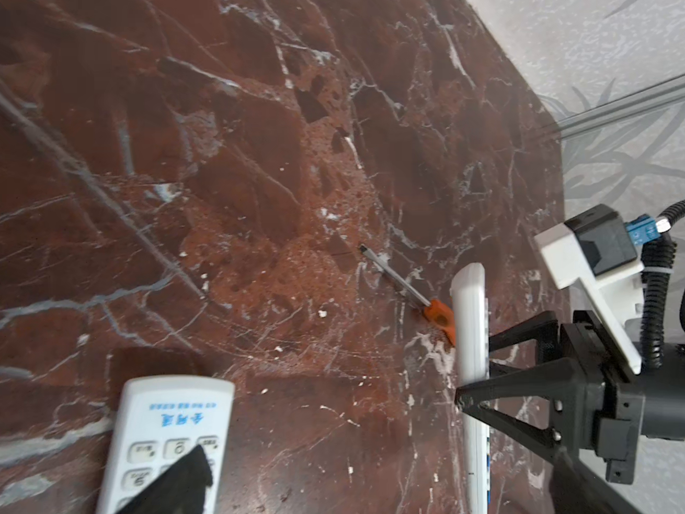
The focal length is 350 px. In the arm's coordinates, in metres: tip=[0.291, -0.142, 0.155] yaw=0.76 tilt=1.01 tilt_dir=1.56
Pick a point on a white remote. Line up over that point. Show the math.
White remote: at (174, 412)
Where the gripper would land: (193, 418)
Gap right in the picture ≈ -0.009 m
Gap up in the picture ≈ 0.003 m
Picture right, in the arm's axes = (cos(yaw), sin(yaw)) = (cos(0.76), sin(0.76)) = (0.725, 0.689)
Picture up, in the arm's axes = (-sin(yaw), cos(yaw)) = (-0.689, 0.725)
Move = gap right × picture right + gap up × picture up = -0.009 × (0.725, 0.689) + 0.003 × (-0.689, 0.725) = (-0.009, -0.004) m
Target = tip + move = (0.291, -0.142) + (-0.009, -0.004) = (0.282, -0.146) m
Length of the move = √((-0.009)² + (-0.004)²) = 0.010 m
Already lined up (within 0.02 m)? 0.010 < 0.02, so yes
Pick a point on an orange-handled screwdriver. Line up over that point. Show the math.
Orange-handled screwdriver: at (436, 311)
Where the gripper would land: (193, 418)
Gap right in the picture ≈ 0.218 m
Gap up in the picture ≈ 0.061 m
Picture right, in the arm's axes = (cos(yaw), sin(yaw)) = (cos(0.76), sin(0.76)) = (0.725, 0.689)
Picture up, in the arm's axes = (-sin(yaw), cos(yaw)) = (-0.689, 0.725)
Move = gap right × picture right + gap up × picture up = 0.218 × (0.725, 0.689) + 0.061 × (-0.689, 0.725) = (0.116, 0.194) m
Target = tip + move = (0.291, -0.142) + (0.116, 0.194) = (0.407, 0.052) m
Length of the move = √(0.116² + 0.194²) = 0.226 m
Already lined up (within 0.02 m)? 0.226 ≥ 0.02, so no
